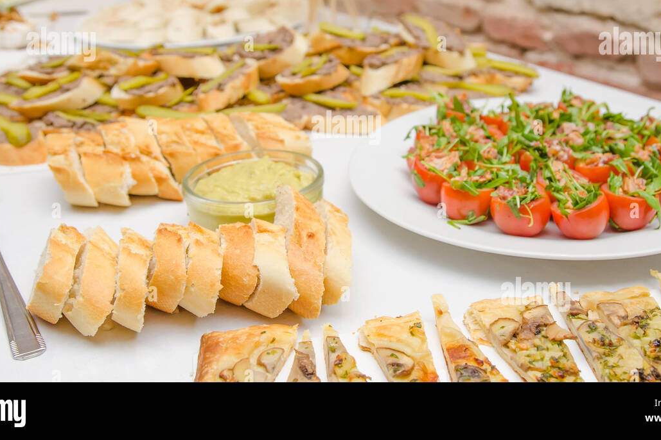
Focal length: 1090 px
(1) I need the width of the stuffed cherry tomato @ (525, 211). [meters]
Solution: Just about 0.040 m.
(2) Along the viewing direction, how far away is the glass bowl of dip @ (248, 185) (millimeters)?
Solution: The glass bowl of dip @ (248, 185) sits about 786 mm away.
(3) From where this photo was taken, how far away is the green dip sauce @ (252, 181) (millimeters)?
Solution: Depth: 791 mm.
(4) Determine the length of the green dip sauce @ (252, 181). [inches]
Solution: close to 3.4 in
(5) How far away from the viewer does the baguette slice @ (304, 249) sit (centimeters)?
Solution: The depth is 70.0 cm.
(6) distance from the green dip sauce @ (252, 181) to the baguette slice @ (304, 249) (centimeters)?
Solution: They're about 10.9 cm apart.
